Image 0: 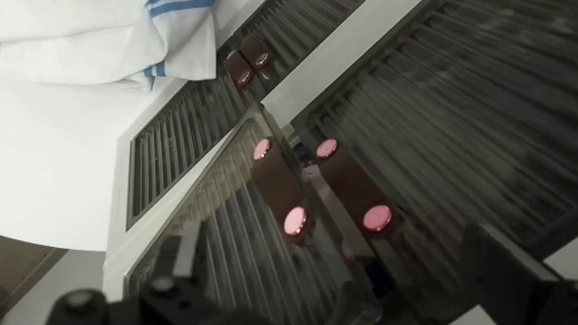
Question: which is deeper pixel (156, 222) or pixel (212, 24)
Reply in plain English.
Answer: Pixel (212, 24) is more distant.

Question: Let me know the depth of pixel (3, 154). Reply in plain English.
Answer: Depth: 61.7 cm.

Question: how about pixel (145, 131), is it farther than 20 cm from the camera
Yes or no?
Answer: Yes

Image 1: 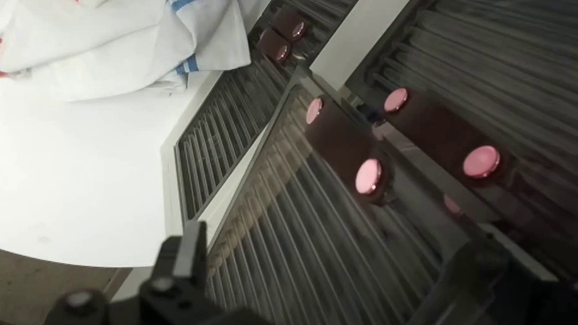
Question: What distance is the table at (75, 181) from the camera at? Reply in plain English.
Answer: Maybe 62.8 cm.

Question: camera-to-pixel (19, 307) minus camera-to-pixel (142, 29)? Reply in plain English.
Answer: By about 110.5 cm.

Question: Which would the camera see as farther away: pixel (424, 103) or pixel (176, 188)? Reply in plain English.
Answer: Pixel (176, 188) is the farther one.

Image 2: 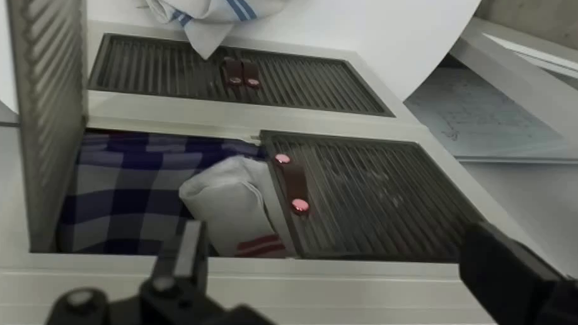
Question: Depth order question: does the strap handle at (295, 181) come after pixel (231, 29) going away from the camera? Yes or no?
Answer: No

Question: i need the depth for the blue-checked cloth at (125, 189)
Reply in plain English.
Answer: I'd estimate 49.4 cm.

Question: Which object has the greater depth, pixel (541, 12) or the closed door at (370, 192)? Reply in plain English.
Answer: That would be pixel (541, 12).

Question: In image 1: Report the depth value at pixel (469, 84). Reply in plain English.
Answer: Close to 23.6 cm.

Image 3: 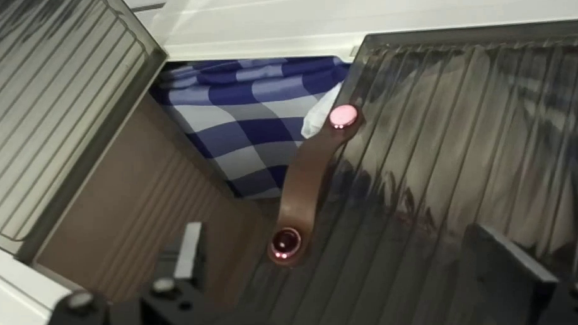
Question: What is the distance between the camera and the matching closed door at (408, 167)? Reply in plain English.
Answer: About 22.2 cm.

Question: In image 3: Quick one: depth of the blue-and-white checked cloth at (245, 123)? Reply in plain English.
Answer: Roughly 41.7 cm.

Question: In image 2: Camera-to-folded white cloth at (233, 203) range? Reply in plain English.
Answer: Somewhere near 50.9 cm.

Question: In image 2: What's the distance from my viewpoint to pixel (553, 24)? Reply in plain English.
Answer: Its depth is about 173.6 cm.

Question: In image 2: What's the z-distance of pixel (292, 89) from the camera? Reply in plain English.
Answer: 64.8 cm or so.

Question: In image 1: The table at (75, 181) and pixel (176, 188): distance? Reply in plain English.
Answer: Estimated: 21.2 cm.

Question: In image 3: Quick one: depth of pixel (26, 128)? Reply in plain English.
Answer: The depth is 31.6 cm.

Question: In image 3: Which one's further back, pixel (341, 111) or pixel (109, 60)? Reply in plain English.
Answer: Pixel (109, 60) sits farther back.

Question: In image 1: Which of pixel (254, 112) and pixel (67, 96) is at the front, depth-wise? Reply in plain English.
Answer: Pixel (254, 112) is closest.

